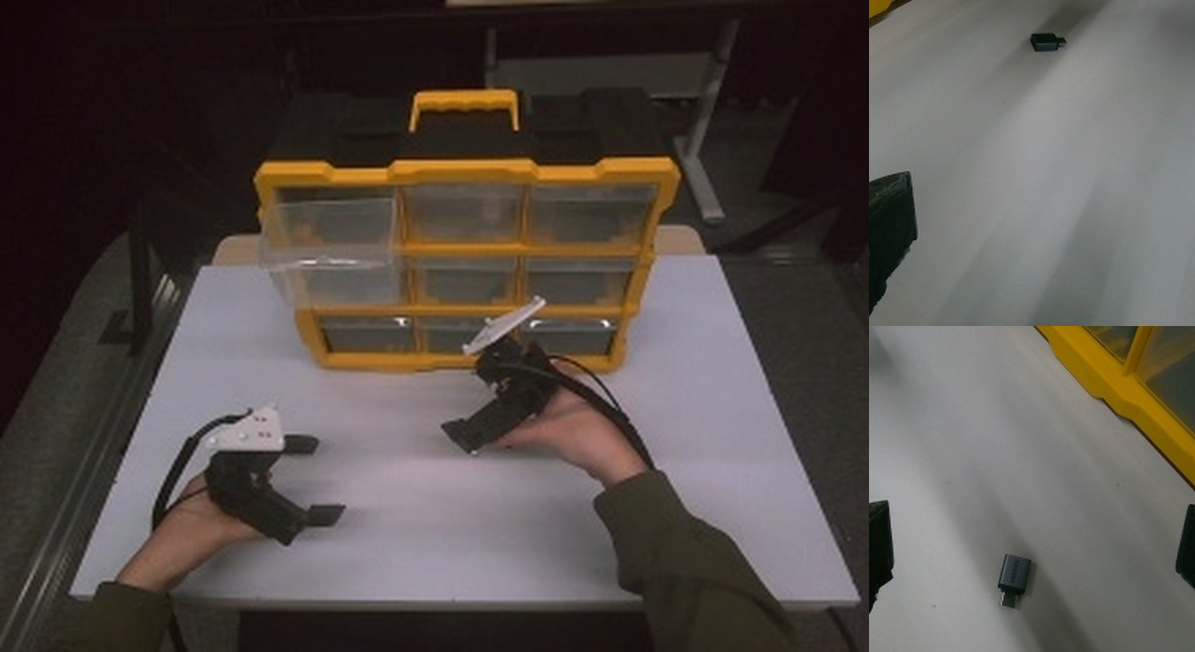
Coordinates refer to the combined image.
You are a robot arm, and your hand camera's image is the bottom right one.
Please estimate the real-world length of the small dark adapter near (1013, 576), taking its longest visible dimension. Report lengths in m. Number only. 0.026
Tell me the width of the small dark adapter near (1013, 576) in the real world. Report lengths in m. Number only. 0.014
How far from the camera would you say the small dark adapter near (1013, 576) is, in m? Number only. 0.156
